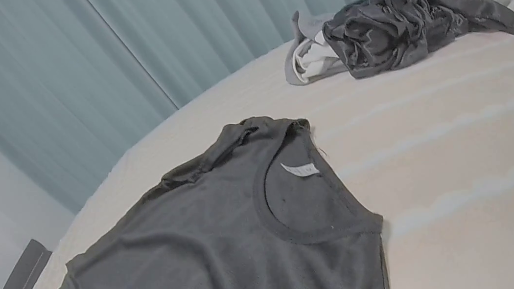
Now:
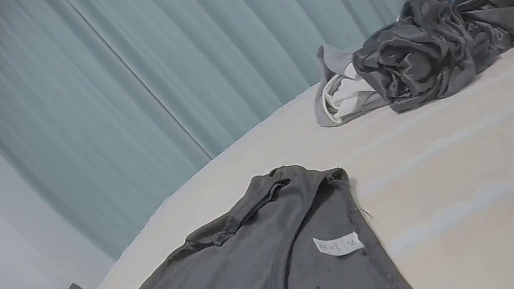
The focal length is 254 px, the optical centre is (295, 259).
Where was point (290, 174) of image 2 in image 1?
[258, 123]
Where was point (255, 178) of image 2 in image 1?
[227, 126]
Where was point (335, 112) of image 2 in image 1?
[302, 72]
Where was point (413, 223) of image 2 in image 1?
[350, 159]
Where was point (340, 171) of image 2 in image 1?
[304, 120]
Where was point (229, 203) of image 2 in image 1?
[203, 146]
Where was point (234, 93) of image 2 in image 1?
[206, 45]
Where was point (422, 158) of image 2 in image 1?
[366, 115]
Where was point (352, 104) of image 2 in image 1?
[318, 67]
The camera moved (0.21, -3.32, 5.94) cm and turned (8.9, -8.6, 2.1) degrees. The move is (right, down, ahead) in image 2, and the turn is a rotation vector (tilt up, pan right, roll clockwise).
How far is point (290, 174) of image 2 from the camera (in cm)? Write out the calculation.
In image 1: (258, 123)
Lens distortion: too large to triangulate
Depth ≈ 29.4 cm
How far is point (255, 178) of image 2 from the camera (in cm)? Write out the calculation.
In image 1: (227, 126)
Lens distortion: too large to triangulate
Depth ≈ 33.0 cm
